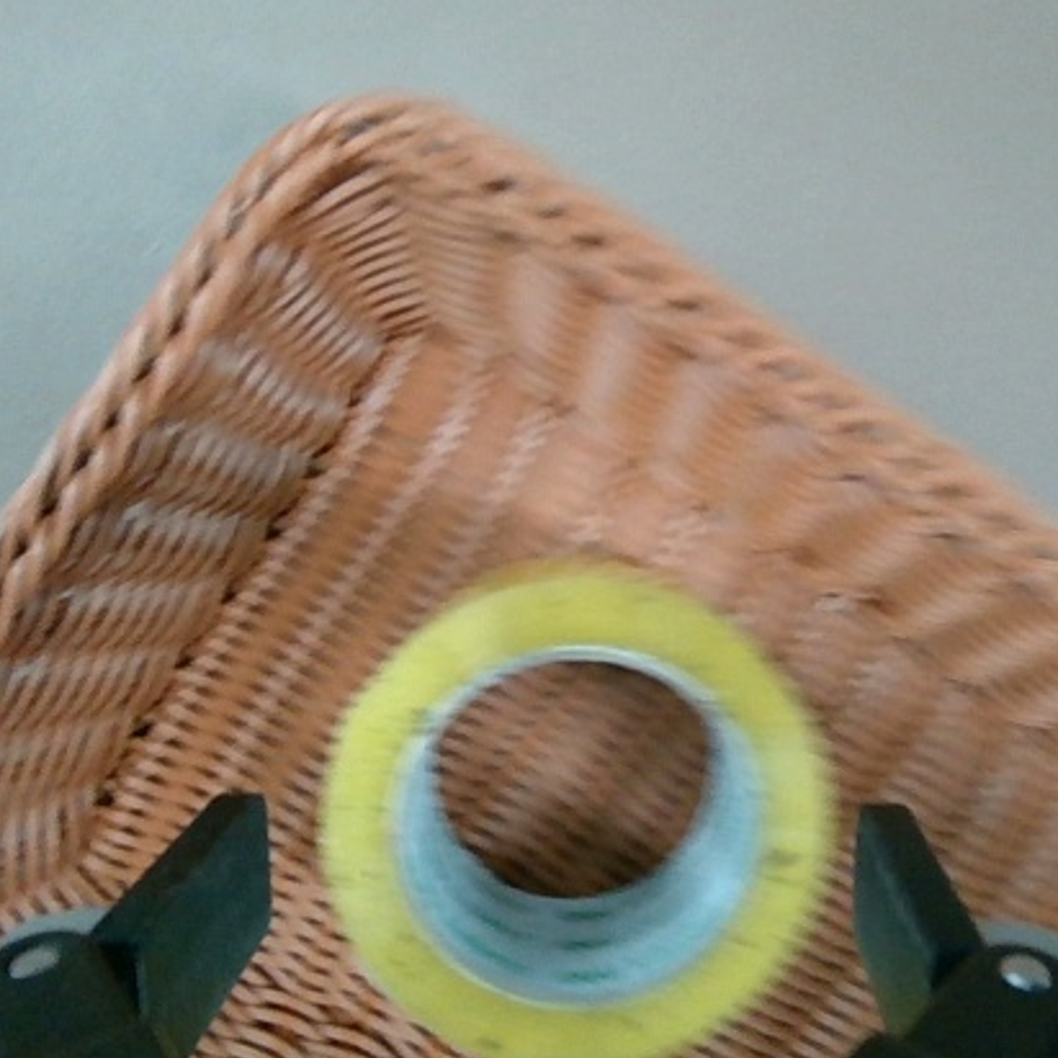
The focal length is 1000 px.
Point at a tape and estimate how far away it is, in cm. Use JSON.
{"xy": [359, 814], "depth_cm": 21.7}
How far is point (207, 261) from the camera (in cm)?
20.8
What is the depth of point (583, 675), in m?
0.27
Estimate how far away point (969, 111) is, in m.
0.28
